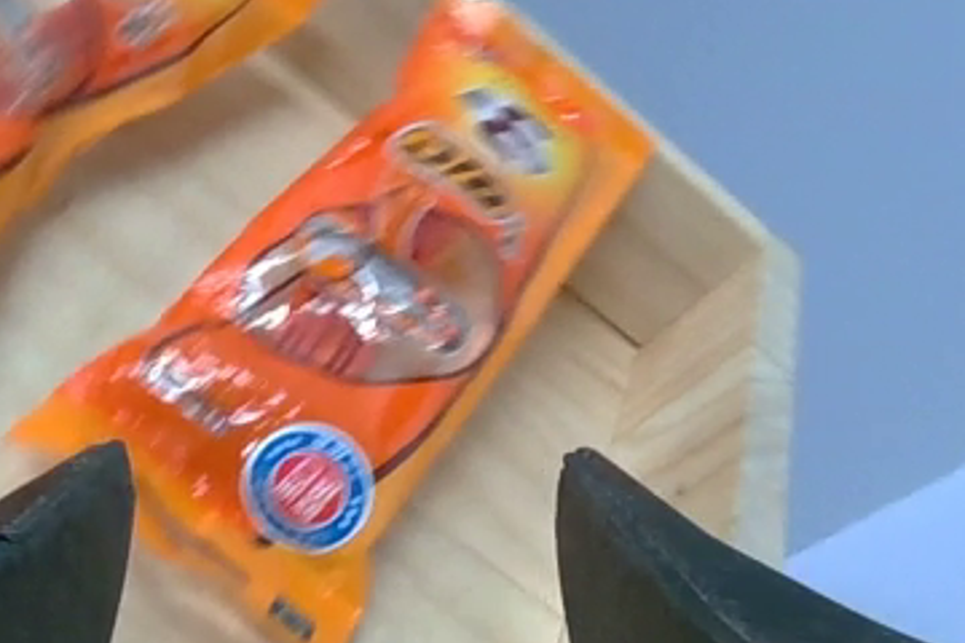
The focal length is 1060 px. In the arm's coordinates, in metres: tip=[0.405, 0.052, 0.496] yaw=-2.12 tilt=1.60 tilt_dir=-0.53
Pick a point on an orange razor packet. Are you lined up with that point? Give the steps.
Orange razor packet: pixel (296, 392)
Where the gripper would land, going straight down: (162, 636)
Gap right in the picture: about 0.012 m
Gap up in the picture: about 0.046 m
Picture right, in the arm's axes = (cos(yaw), sin(yaw)) = (cos(-2.12), sin(-2.12)) = (-0.522, -0.853)
Picture up, in the arm's axes = (-sin(yaw), cos(yaw)) = (0.853, -0.522)
Move = gap right * picture right + gap up * picture up = 0.012 * (-0.522, -0.853) + 0.046 * (0.853, -0.522) = (0.033, -0.034) m
New position = tip + move = (0.405, 0.052) + (0.033, -0.034) = (0.438, 0.018) m
Length of the move = sqrt(0.033^2 + (-0.034)^2) = 0.047 m
Lined up (within 0.02 m)? 0.047 >= 0.02, so no
